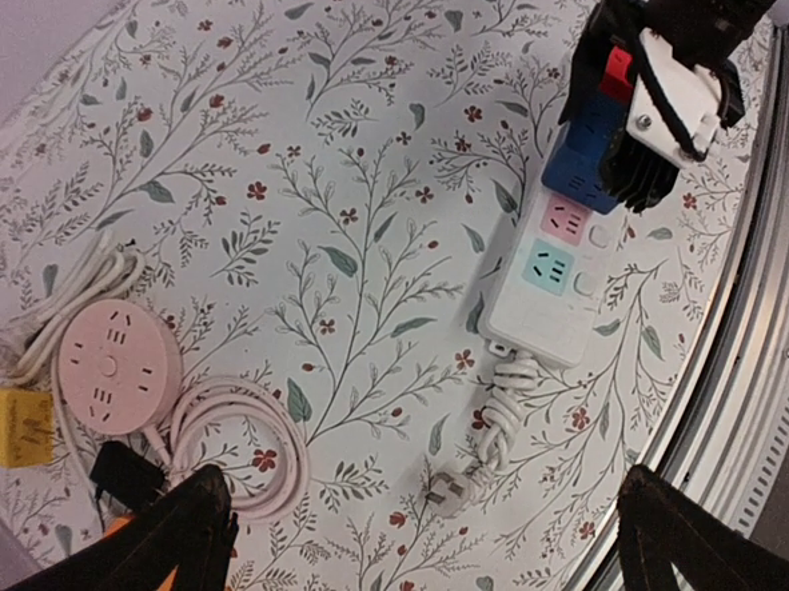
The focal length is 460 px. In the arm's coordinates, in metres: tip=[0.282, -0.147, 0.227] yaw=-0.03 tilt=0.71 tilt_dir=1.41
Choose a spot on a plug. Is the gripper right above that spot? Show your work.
Plug: at (449, 494)
Where the gripper would land: (388, 423)
Error right in the picture ≈ 0.040 m
Error up in the picture ≈ -0.049 m
Picture right, in the arm's axes = (cos(yaw), sin(yaw)) = (cos(-0.03), sin(-0.03)) = (1.000, -0.030)
Picture up, in the arm's axes = (-sin(yaw), cos(yaw)) = (0.030, 1.000)
Move = error right × picture right + error up × picture up = 0.040 × (1.000, -0.030) + (-0.049) × (0.030, 1.000) = (0.039, -0.050) m
Target = tip + move = (0.282, -0.147) + (0.039, -0.050) = (0.321, -0.197) m
Distance to move = √(0.039² + (-0.050)²) = 0.063 m
Lined up (within 0.02 m)? 0.063 ≥ 0.02, so no
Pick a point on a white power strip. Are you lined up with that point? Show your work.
White power strip: at (548, 294)
Where the gripper would land: (388, 423)
Error right in the picture ≈ 0.110 m
Error up in the picture ≈ 0.090 m
Picture right, in the arm's axes = (cos(yaw), sin(yaw)) = (cos(-0.03), sin(-0.03)) = (1.000, -0.030)
Picture up, in the arm's axes = (-sin(yaw), cos(yaw)) = (0.030, 1.000)
Move = error right × picture right + error up × picture up = 0.110 × (1.000, -0.030) + 0.090 × (0.030, 1.000) = (0.113, 0.087) m
Target = tip + move = (0.282, -0.147) + (0.113, 0.087) = (0.395, -0.060) m
Distance to move = √(0.113² + 0.087²) = 0.143 m
Lined up (within 0.02 m)? 0.143 ≥ 0.02, so no
